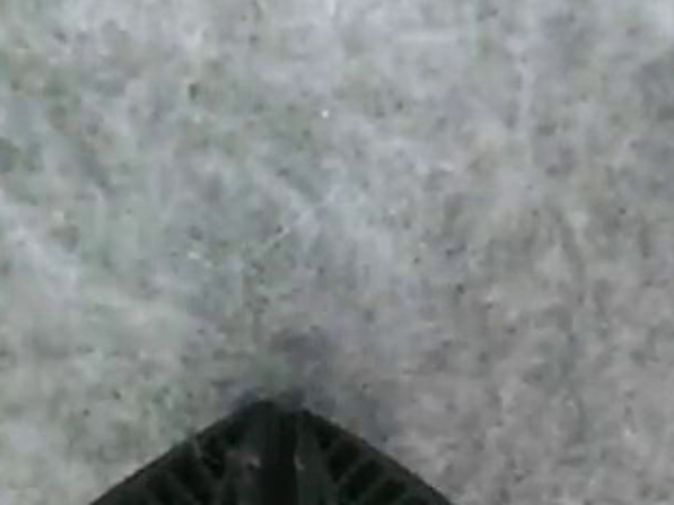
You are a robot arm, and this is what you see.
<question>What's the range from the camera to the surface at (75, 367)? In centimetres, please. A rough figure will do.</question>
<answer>I'd say 11 centimetres.</answer>
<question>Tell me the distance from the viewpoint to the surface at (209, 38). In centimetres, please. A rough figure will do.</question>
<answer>11 centimetres, roughly.</answer>
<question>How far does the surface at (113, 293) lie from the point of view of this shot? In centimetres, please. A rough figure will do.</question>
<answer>The surface at (113, 293) sits about 11 centimetres away.</answer>
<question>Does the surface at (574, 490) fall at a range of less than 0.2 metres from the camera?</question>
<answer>yes</answer>
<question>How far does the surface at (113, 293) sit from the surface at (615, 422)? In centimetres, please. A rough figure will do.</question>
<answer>It comes to 6 centimetres.</answer>
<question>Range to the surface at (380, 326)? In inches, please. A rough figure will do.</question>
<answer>Somewhere near 5 inches.</answer>
